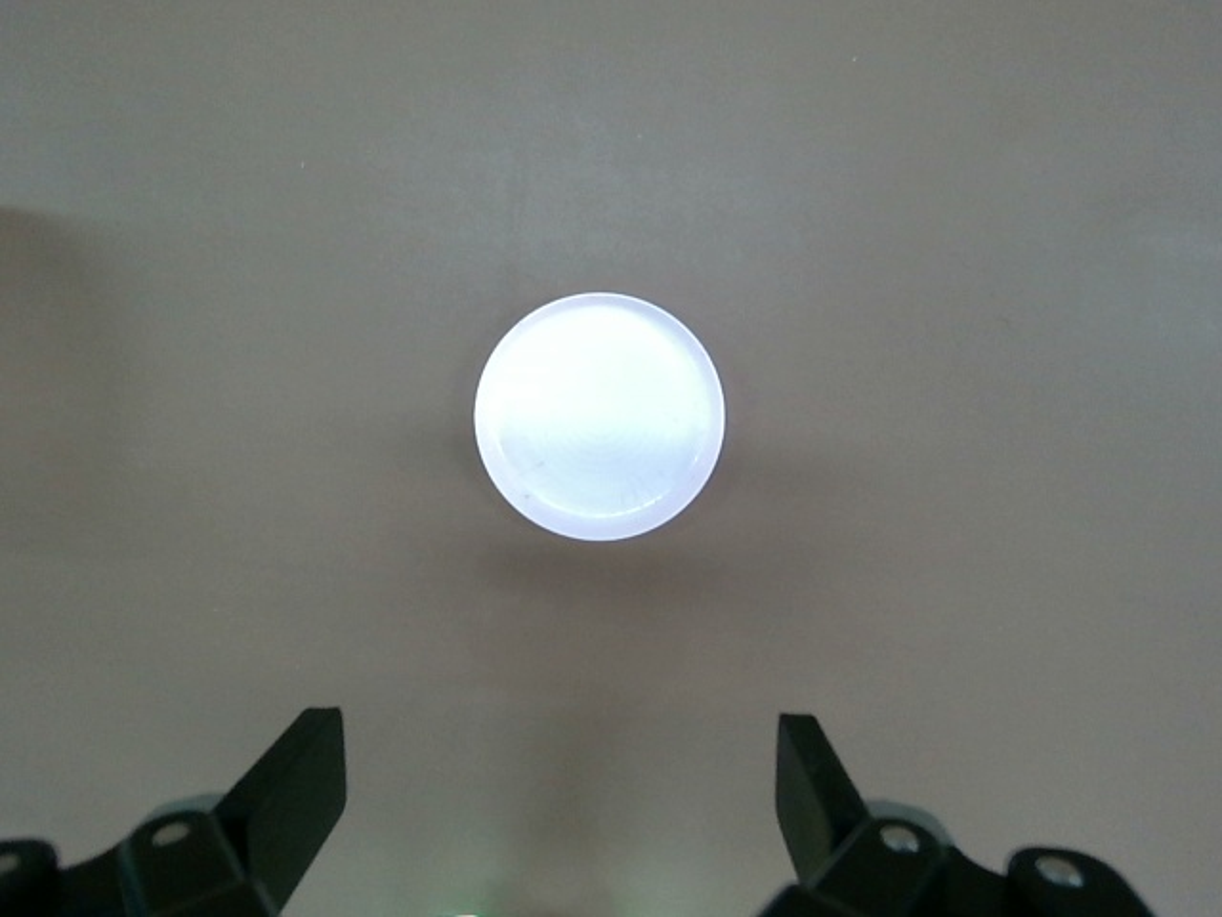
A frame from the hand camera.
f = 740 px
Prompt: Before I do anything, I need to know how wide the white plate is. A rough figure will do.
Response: Something like 184 mm.

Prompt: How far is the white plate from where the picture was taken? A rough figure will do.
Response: The depth is 560 mm.

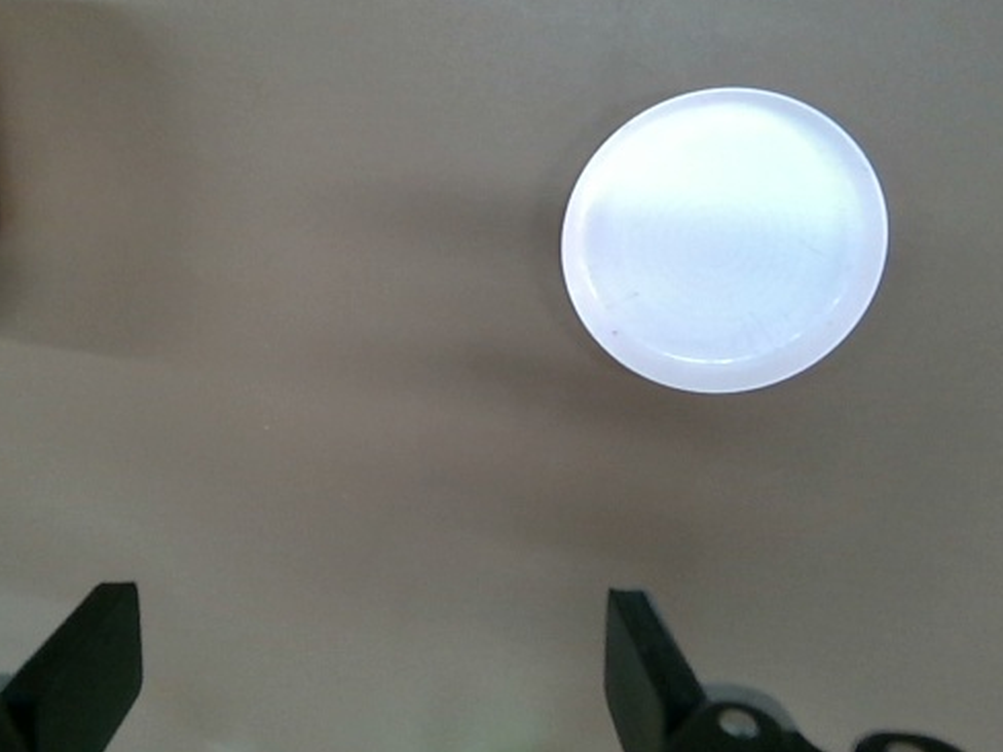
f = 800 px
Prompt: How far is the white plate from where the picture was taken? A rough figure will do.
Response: The depth is 484 mm.

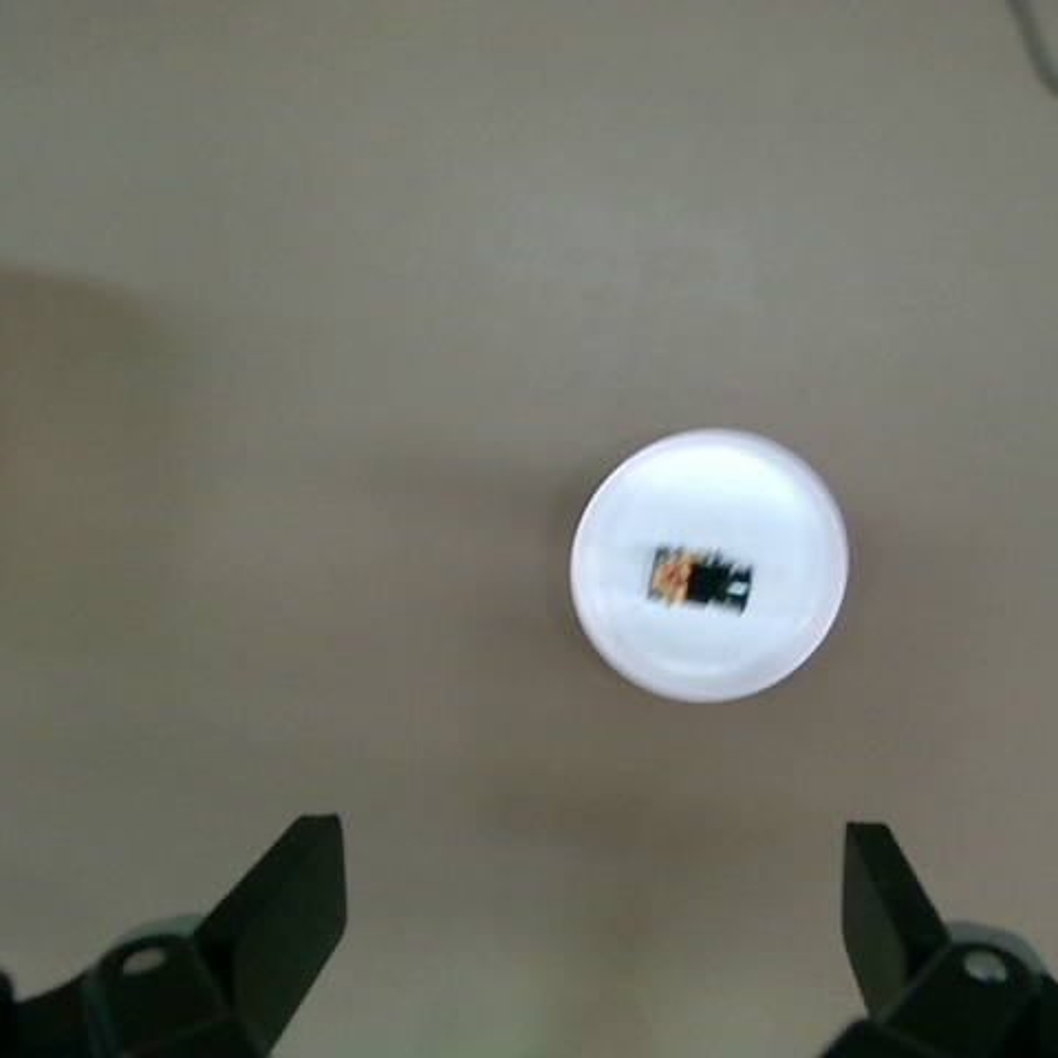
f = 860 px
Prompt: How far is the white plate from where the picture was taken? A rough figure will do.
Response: The depth is 578 mm.

